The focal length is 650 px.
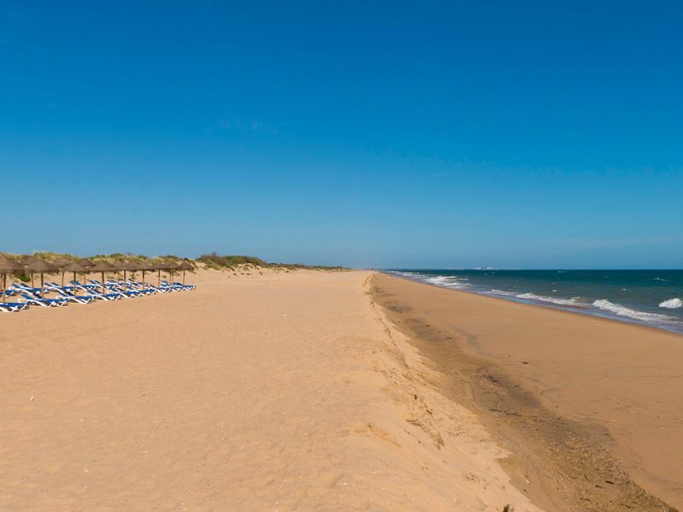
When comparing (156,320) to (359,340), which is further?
(156,320)

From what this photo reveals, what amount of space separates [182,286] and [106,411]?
38.6 metres

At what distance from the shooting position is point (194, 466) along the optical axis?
6.36 meters

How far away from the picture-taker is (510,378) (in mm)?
13575

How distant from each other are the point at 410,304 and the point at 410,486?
108 feet

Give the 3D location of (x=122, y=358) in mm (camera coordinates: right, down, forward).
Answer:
(-4361, 2115, 13122)

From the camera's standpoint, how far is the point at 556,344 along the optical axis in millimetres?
18818

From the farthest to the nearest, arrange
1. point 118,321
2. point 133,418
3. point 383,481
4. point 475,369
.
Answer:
1. point 118,321
2. point 475,369
3. point 133,418
4. point 383,481

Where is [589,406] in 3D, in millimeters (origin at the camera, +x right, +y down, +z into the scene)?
(4278, 2637, 10943)

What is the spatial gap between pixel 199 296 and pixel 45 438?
2772cm

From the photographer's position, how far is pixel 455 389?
12.1 metres

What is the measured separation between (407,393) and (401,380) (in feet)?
3.23

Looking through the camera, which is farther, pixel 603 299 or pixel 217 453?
pixel 603 299

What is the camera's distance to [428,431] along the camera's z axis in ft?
25.6

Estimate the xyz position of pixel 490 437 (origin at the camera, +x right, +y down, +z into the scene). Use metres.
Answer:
(2.04, 2.51, 8.69)

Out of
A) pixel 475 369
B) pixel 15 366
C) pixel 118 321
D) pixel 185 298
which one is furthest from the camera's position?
pixel 185 298

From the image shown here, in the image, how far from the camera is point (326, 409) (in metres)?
8.09

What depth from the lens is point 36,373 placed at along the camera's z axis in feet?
37.5

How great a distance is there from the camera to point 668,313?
32712 millimetres

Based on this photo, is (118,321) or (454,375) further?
(118,321)

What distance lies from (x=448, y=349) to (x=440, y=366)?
3.65 meters

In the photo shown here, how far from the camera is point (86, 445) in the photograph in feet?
23.4

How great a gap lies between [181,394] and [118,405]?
35.8 inches
